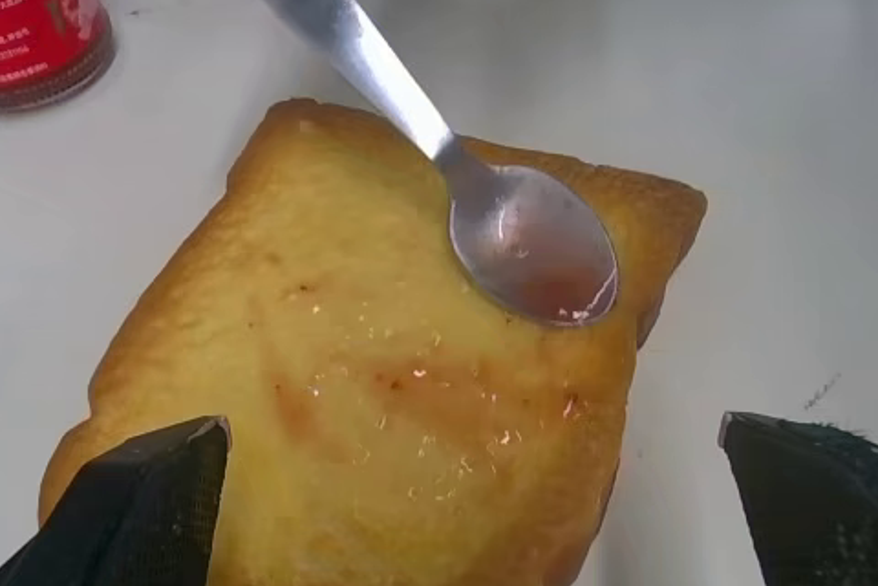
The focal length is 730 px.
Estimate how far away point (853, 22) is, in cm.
25.1
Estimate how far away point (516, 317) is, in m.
0.148
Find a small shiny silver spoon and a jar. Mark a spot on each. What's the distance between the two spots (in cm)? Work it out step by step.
Small shiny silver spoon: pixel (533, 246), depth ~ 15.3 cm
Jar: pixel (0, 11), depth ~ 20.5 cm
Gap across the image ~ 16.3 cm
Depth gap = 20.5 - 15.3 = 5.2 cm
Total distance = sqrt(gap across the image**2 + depth gap**2) = sqrt(16.3**2 + 5.2**2) = 17.1 cm
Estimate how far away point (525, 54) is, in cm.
24.2
